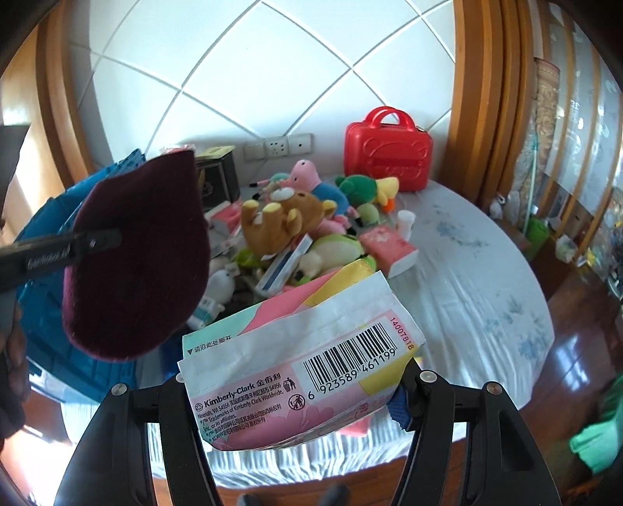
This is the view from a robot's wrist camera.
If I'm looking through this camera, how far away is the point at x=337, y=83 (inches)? 25.7 in
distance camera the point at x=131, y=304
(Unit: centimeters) 17.0 cm
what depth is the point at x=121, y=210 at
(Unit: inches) 6.4 in
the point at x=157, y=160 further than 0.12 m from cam Yes
